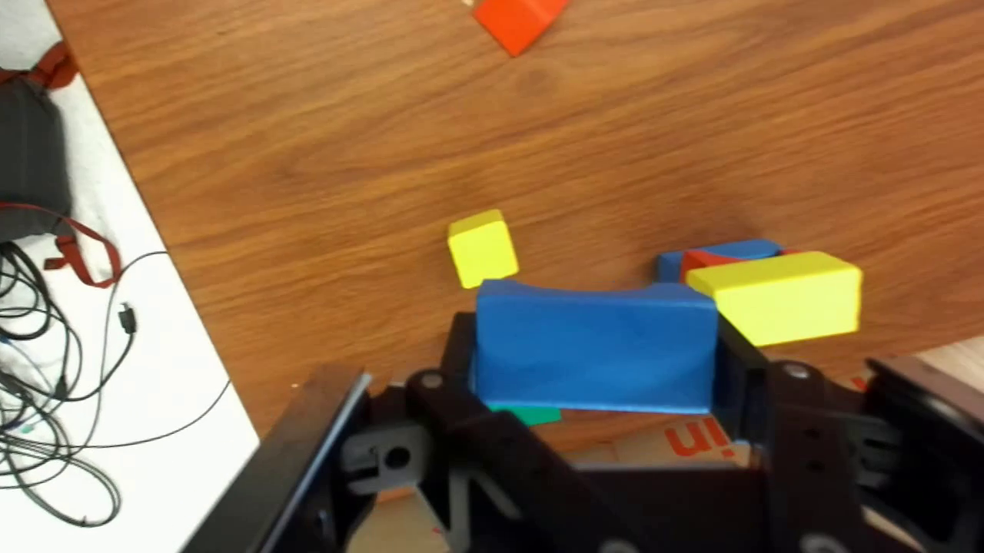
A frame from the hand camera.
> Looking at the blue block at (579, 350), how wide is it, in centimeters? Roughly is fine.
Approximately 3 centimeters.
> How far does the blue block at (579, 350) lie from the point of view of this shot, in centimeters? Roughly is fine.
Approximately 15 centimeters.
